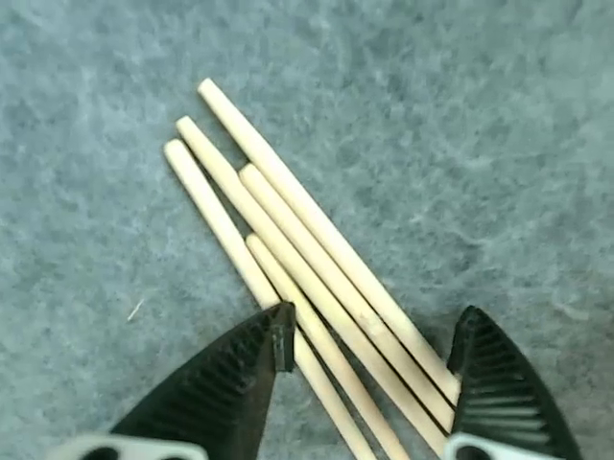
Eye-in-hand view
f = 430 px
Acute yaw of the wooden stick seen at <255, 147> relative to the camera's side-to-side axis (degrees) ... 51
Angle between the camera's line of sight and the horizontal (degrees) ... 69
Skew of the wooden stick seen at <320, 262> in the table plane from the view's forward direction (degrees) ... 42
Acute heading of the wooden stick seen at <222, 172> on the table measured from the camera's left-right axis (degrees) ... 53
